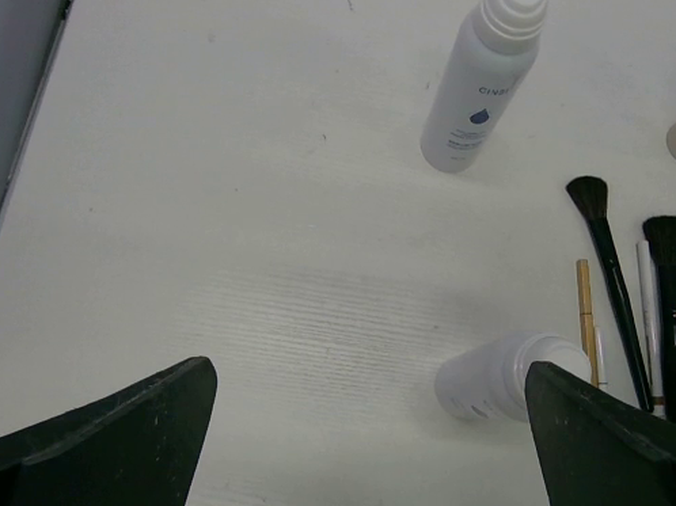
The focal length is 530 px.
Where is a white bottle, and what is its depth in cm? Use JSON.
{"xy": [496, 49], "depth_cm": 25.8}
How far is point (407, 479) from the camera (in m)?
0.336
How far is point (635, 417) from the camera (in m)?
0.100
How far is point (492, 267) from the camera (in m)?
0.372
